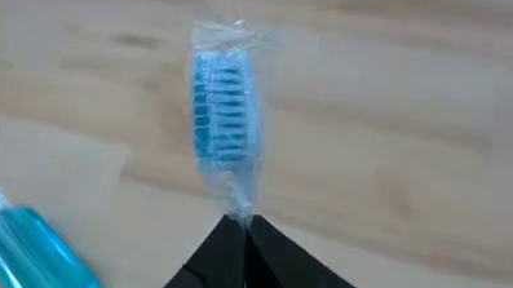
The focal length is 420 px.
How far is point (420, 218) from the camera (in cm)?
19.6
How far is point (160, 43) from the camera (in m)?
0.29
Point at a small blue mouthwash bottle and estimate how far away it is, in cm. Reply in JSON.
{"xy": [52, 286], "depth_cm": 19.7}
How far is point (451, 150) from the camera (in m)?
0.21
